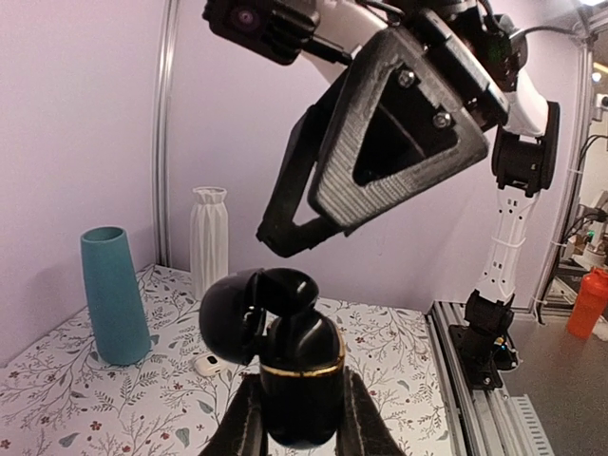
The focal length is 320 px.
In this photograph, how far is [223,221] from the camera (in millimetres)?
642

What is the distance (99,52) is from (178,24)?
26.7cm

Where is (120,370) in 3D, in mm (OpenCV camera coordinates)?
(-289, 236, 427)

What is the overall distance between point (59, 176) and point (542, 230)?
3.440 feet

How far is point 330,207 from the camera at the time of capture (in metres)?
0.093

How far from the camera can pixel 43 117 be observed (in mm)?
413

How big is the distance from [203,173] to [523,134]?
0.687 m

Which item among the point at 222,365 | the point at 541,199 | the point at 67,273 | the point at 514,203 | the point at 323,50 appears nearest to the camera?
the point at 323,50

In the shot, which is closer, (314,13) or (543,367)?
(314,13)

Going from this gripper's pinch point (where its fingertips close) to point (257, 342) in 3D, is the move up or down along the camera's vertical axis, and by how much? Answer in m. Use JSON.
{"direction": "up", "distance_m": 0.023}

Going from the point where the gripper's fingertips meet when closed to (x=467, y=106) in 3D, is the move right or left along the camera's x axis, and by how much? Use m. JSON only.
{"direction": "right", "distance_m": 0.073}

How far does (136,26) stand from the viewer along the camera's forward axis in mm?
581

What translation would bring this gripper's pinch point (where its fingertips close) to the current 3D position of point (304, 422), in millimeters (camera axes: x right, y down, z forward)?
(0, -6, -28)

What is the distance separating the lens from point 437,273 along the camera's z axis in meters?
0.736

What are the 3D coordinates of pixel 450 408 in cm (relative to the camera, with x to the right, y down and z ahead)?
(23.3, 28.8, 41.1)

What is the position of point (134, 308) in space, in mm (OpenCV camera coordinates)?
(-255, 130, 441)

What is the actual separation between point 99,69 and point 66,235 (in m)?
0.335

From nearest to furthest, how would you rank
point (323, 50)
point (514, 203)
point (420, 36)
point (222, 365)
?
point (420, 36) → point (323, 50) → point (514, 203) → point (222, 365)

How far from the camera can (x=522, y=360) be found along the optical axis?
0.507 m

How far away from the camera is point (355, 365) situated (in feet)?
1.695

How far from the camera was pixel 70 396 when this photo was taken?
0.347 metres

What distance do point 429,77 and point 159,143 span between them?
783 mm

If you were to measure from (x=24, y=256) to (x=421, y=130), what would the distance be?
60.1 cm

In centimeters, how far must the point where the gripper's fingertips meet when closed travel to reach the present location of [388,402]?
42.4

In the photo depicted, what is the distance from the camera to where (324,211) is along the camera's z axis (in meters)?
0.093

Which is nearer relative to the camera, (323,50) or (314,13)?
(314,13)

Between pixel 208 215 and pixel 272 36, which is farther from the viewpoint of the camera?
pixel 208 215
